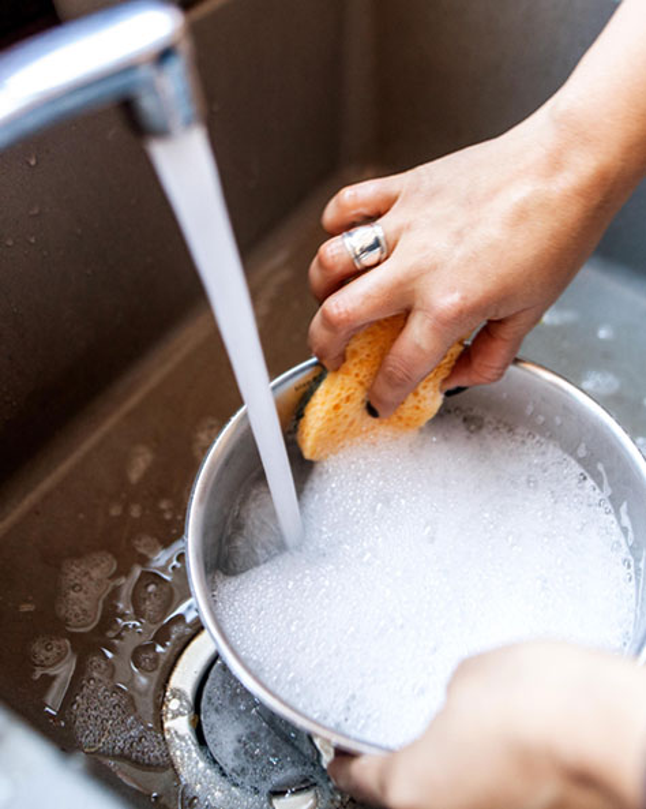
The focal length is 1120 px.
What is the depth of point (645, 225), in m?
0.686
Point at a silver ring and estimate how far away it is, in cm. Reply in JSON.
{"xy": [365, 246], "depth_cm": 48.8}
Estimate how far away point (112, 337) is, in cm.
64.7
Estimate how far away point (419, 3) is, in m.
0.682
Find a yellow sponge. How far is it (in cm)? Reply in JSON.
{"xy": [352, 390], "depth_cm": 52.0}
